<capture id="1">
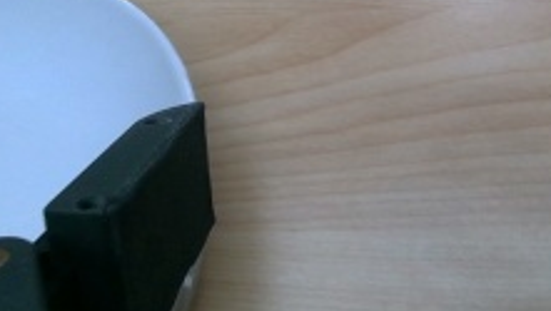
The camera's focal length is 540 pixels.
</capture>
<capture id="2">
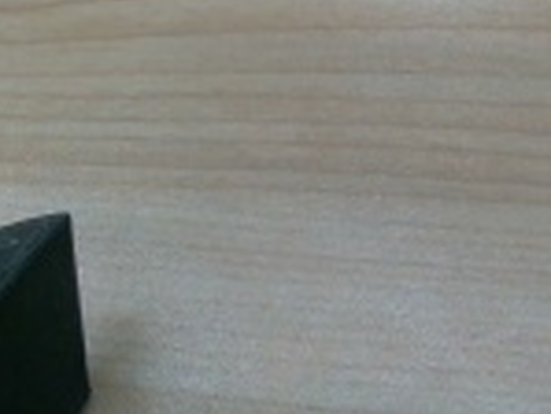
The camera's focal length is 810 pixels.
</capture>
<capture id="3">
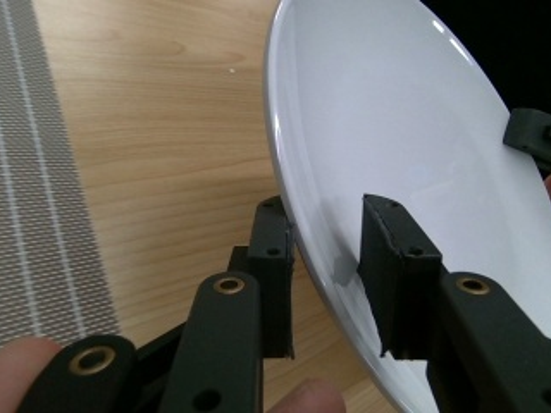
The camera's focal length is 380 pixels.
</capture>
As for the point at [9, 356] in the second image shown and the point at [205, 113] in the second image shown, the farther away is the point at [205, 113] in the second image shown.
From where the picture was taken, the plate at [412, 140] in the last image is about 18.8 centimetres away.
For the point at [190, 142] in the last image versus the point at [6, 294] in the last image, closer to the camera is the point at [6, 294] in the last image.
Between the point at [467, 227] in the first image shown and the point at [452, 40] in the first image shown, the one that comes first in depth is the point at [467, 227] in the first image shown.
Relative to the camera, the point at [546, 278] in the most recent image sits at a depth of 19.0 centimetres.
